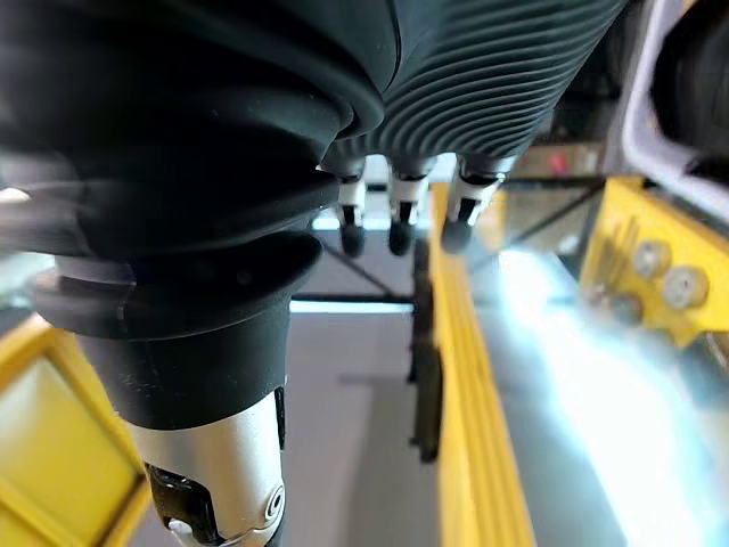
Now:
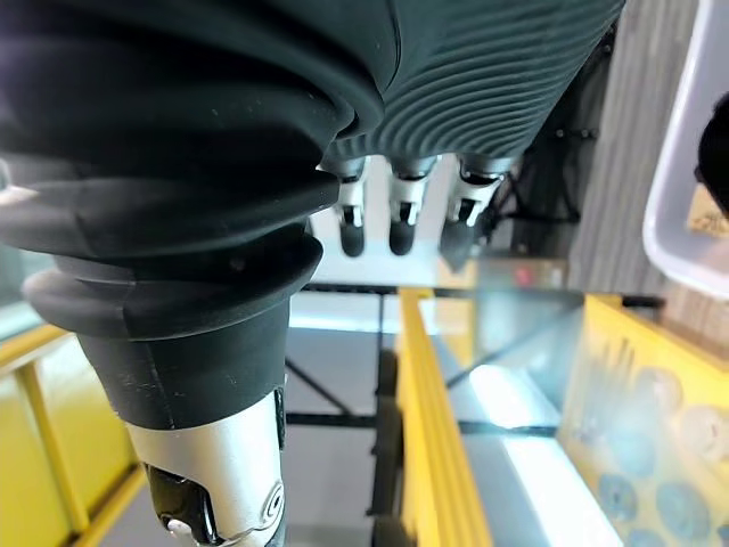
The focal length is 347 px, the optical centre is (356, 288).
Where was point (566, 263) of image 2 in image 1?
[602, 145]
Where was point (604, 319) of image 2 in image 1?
[620, 200]
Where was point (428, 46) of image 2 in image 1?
on the gripper
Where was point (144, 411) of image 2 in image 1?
on the gripper
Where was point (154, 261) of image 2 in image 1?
on the gripper
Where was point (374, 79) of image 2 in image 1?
on the gripper
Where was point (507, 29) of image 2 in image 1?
on the gripper
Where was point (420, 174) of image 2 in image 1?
on the gripper
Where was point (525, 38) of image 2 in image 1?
on the gripper
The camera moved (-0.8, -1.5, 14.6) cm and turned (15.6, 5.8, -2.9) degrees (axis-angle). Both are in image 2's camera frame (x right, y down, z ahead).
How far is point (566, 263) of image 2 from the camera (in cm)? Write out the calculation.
In image 1: (602, 145)
Lens distortion: small
Without the rotation = (602, 145) rotated by (-15.6, -5.8, 2.9) degrees = (543, 262)
Shift in x = 543 − 566 = -23 px
Pixels from centre = 543 − 356 = 187 px
Depth = (focal length × move right − pixels from centre × move ahead) / shift = (347 × (-0.8) − 187 × 14.6) / (-23) = (-277.6 − 2730.2) / (-23) = -3007.8 / (-23) = 130.8 cm
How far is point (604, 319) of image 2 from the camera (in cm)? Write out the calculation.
In image 1: (620, 200)
Lens distortion: small
Without the rotation = (620, 200) rotated by (-15.6, -5.8, 2.9) degrees = (564, 310)
Shift in x = 564 − 604 = -40 px
Pixels from centre = 564 − 356 = 208 px
Depth = (focal length × move right − pixels from centre × move ahead) / shift = (347 × (-0.8) − 208 × 14.6) / (-40) = (-277.6 − 3036.8) / (-40) = -3314.4 / (-40) = 82.9 cm
